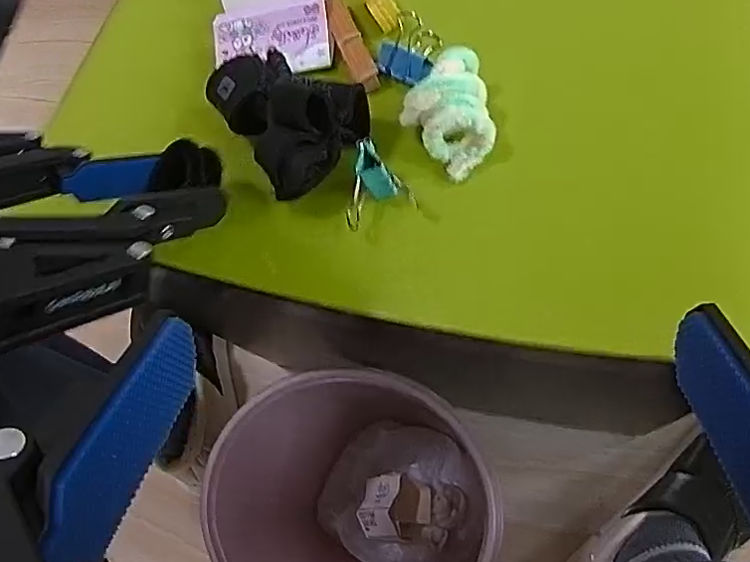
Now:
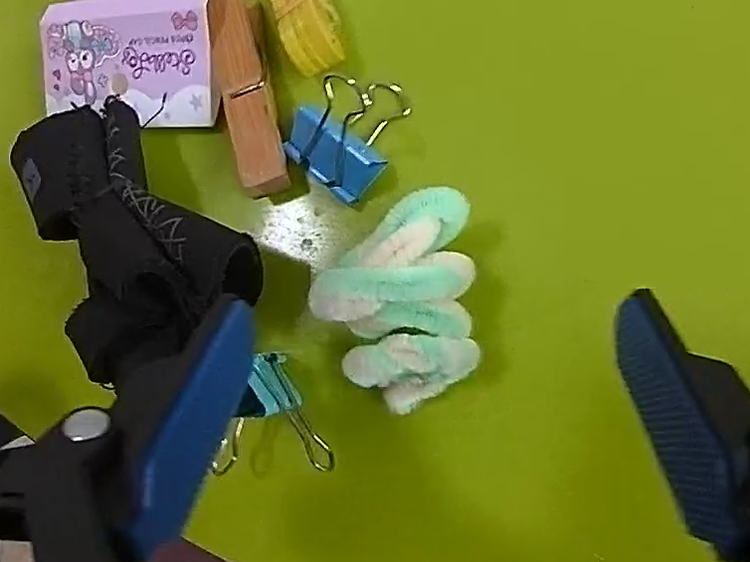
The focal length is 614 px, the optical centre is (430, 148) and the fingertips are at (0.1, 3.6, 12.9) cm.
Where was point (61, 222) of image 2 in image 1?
[250, 99]
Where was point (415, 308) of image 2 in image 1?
[457, 95]
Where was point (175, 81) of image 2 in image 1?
[306, 43]
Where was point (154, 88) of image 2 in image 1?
[293, 49]
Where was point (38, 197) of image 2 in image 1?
[230, 96]
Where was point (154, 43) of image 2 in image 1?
[292, 24]
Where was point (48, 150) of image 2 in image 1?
[239, 68]
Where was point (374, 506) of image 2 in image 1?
[447, 239]
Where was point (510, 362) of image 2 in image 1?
[515, 149]
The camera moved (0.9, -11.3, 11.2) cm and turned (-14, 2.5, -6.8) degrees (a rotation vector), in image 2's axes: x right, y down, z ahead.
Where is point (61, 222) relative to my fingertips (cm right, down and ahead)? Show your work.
Match in image 1: (250, 99)
Lens distortion: large, but it has little effect on this depth
Without the rotation = (250, 99) rotated by (14, -2.5, 6.8) degrees = (226, -85)
Shift in y = -85 - 222 = -307 px
Pixels from centre = -85 - 148 = -233 px
Depth = (focal length * move down - pixels from centre * move ahead) / shift = (614 * (-11.3) - (-233) * 11.2) / (-307) = (-6938.2 - (-2609.6)) / (-307) = -4328.6 / (-307) = 14.1 cm
Right of the camera ≈ -9.8 cm
Down from the camera ≈ 2.0 cm
From the fingertips = (right, down, depth) - fingertips = (-9.8, 2.0, 14.1) - (0.1, 3.6, 12.9) = (-9.9, -1.6, 1.2) cm
Is that point where the fingertips would close? no
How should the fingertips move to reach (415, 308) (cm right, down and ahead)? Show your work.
Match in image 1: (457, 95)
Lens distortion: small
Without the rotation = (457, 95) rotated by (14, -2.5, 6.8) degrees = (446, -60)
Shift in y = -60 - 308 = -368 px
Pixels from centre = -60 - 148 = -208 px
Depth = (focal length * move down - pixels from centre * move ahead) / shift = (614 * (-11.3) - (-208) * 11.2) / (-368) = (-6938.2 - (-2329.6)) / (-368) = -4608.6 / (-368) = 12.5 cm
Right of the camera = (x - centre x) * depth / focal length = (415 - 430) * 12.5 / 614 = -0.3 cm
Down from the camera = (y - centre y) * depth / focal length = (308 - 148) * 12.5 / 614 = 3.3 cm
From the fingertips = (right, down, depth) - fingertips = (-0.3, 3.3, 12.5) - (0.1, 3.6, 12.9) = (-0.4, -0.3, -0.4) cm
Is that point where the fingertips would close? yes
